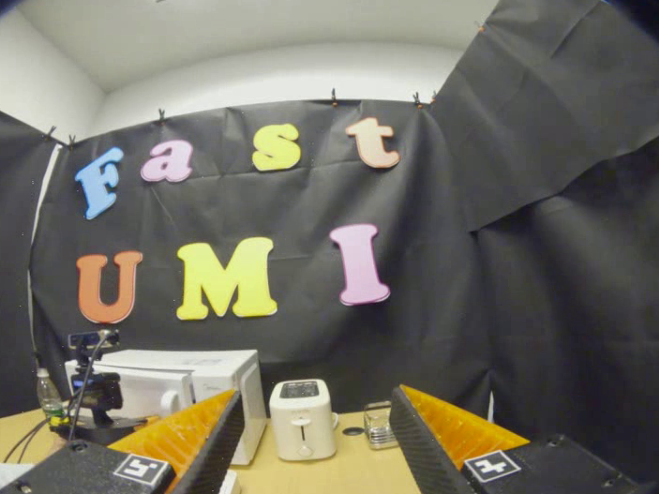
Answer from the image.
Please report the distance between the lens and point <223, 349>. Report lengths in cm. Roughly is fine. 92 cm
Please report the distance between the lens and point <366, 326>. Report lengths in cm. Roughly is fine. 95 cm
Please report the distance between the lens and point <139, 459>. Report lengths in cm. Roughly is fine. 6 cm
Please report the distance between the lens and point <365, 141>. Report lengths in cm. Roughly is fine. 121 cm
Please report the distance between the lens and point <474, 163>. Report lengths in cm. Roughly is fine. 98 cm
